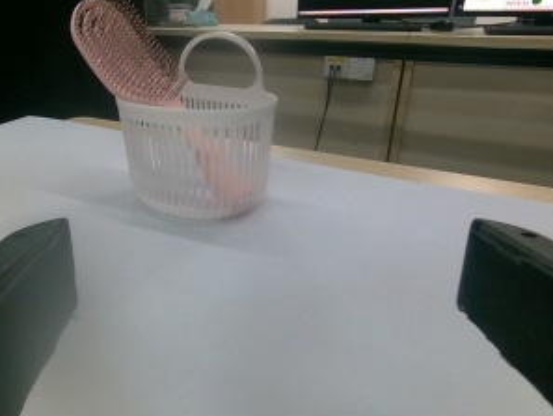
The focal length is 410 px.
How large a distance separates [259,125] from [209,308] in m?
0.14

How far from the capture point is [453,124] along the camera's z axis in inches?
56.37

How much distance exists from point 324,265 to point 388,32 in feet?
4.37

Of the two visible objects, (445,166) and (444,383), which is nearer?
(444,383)

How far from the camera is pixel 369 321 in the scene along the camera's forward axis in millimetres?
241

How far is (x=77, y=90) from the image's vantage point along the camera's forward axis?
118.0 centimetres

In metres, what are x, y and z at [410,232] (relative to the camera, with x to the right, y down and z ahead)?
(0.105, 0.019, 0.336)

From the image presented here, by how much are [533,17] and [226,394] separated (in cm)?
172.3

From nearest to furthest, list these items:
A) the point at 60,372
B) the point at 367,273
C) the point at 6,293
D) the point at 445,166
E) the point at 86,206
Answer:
the point at 6,293, the point at 60,372, the point at 367,273, the point at 86,206, the point at 445,166

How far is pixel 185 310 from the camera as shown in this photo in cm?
23.8

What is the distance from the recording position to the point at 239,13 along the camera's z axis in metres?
2.27

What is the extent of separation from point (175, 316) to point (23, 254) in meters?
0.17

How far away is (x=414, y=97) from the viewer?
56.56 inches

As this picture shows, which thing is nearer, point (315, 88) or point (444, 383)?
point (444, 383)

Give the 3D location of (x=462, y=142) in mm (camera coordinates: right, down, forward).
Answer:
(624, -221, 1446)

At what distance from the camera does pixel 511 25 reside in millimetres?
1469

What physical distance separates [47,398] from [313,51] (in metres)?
1.40

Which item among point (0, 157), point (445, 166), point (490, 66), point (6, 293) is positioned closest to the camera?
point (6, 293)

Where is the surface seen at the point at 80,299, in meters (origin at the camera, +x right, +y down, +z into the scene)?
(-0.122, 0.057, 0.240)

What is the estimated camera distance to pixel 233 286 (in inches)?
10.30

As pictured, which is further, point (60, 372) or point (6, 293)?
point (60, 372)

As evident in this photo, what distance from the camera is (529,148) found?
1.39 meters

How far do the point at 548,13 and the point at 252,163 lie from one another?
157.4cm
